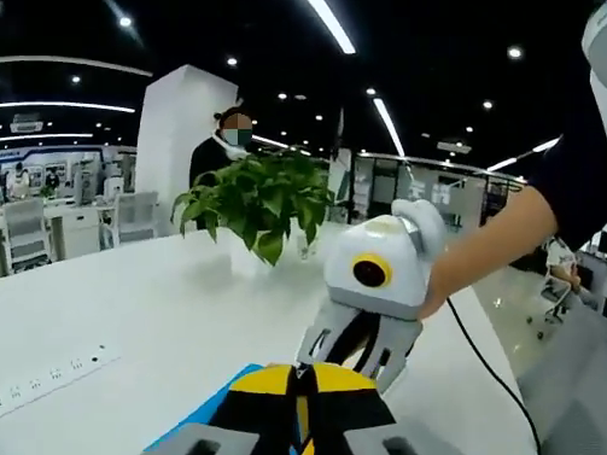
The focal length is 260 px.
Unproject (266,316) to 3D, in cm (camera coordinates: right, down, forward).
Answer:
(-7.0, 16.5, 45.0)

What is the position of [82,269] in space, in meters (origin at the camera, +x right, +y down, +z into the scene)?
(-0.641, 0.105, 0.525)

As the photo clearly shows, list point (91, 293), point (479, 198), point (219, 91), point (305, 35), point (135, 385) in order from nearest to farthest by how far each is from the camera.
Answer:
point (135, 385), point (91, 293), point (305, 35), point (219, 91), point (479, 198)

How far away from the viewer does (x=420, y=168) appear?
541.9 centimetres

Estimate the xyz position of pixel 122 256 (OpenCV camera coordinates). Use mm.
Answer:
(-598, 83, 685)

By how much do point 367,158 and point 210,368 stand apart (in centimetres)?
588.5

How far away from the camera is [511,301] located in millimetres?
2469

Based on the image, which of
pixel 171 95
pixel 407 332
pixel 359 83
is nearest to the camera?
pixel 407 332

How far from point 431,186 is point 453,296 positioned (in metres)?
5.516

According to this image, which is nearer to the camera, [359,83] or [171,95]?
[171,95]

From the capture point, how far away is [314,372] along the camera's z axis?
0.092 meters

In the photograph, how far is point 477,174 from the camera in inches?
194.04

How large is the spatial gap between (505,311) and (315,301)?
9.775 ft

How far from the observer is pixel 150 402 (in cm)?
20.2

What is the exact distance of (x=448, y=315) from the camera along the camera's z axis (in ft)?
1.591

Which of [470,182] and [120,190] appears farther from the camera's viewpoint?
[470,182]

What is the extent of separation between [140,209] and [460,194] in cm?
607.6

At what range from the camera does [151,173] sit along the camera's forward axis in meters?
2.956

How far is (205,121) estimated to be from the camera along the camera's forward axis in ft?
10.156

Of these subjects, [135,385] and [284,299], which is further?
[284,299]

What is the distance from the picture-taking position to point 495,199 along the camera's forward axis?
4.811 metres

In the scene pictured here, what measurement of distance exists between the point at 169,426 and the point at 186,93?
347.3cm

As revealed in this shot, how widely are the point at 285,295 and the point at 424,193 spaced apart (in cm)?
571.2
